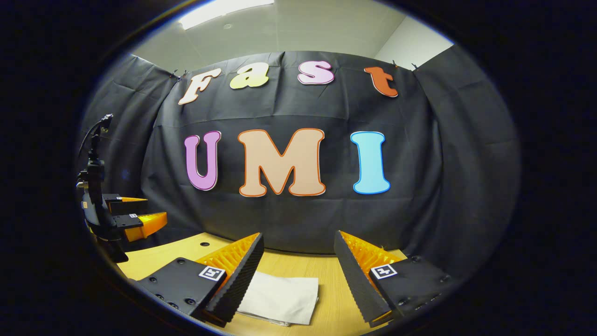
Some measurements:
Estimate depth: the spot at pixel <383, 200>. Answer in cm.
Seen from the camera, the spot at pixel <383, 200> lies at a depth of 52.2 cm.
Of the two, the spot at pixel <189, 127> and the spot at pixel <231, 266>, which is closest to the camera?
Of the spot at pixel <231, 266> and the spot at pixel <189, 127>, the one nearer the lens is the spot at pixel <231, 266>.
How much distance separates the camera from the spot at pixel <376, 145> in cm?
From the lens, the spot at pixel <376, 145> is about 54.6 cm away.
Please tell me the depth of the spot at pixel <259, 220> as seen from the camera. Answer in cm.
The depth of the spot at pixel <259, 220> is 60.1 cm.
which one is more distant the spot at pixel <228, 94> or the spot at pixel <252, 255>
Comparing how far the spot at pixel <228, 94> and the spot at pixel <252, 255> are from the camera, the farther is the spot at pixel <228, 94>.
